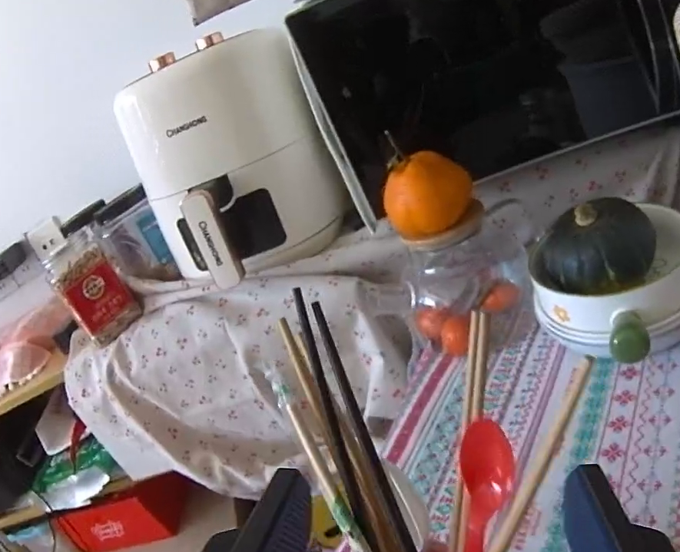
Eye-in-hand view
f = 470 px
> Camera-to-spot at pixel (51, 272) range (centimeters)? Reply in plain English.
Around 72.2 cm.
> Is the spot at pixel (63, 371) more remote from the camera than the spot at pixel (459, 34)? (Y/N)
Y.
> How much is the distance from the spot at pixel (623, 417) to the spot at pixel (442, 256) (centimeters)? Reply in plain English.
About 21.9 cm, straight-line.
